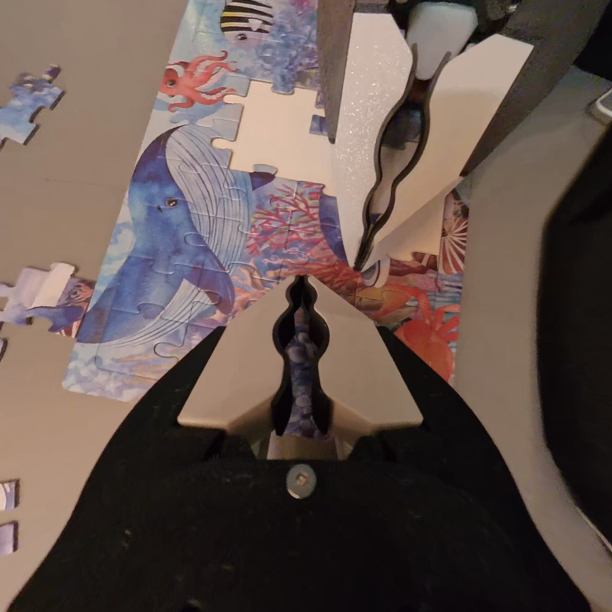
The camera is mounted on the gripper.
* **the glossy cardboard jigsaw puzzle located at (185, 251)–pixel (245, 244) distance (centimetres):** 3.7
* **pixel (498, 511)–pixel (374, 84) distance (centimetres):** 13.6
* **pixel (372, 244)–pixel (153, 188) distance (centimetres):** 14.4
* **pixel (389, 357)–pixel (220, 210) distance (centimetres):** 13.7
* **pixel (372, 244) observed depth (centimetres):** 13.1
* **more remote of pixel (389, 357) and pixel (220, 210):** pixel (220, 210)
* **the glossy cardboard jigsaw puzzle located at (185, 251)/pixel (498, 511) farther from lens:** glossy cardboard jigsaw puzzle located at (185, 251)
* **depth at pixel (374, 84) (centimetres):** 10.0
